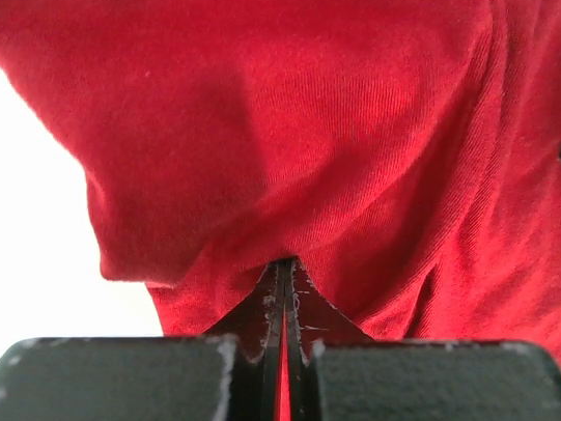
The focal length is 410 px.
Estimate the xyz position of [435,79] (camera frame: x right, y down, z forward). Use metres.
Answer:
(0.044, -0.038, 0.114)

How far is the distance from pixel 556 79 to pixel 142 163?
0.447 feet

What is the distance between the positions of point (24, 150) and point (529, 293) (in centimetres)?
19.2

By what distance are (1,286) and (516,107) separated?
188 millimetres

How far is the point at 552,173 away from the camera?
144 millimetres

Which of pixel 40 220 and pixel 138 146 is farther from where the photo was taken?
pixel 40 220

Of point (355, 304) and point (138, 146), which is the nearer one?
point (138, 146)

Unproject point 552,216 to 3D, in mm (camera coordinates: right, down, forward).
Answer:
(105, 2, 151)

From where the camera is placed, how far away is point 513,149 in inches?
5.42

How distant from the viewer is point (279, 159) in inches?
4.62

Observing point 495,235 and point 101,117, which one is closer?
point 101,117

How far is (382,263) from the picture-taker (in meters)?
0.140

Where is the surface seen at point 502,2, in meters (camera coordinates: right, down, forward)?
(0.064, -0.060, 0.115)

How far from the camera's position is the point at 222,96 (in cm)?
11.2

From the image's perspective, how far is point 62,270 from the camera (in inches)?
5.66

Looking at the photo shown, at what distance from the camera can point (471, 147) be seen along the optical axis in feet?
0.411

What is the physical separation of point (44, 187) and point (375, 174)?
0.344 feet

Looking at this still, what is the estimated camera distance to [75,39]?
10.5cm

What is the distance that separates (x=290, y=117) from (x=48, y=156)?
76 mm

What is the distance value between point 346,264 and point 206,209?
53 millimetres

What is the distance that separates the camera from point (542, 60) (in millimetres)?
129
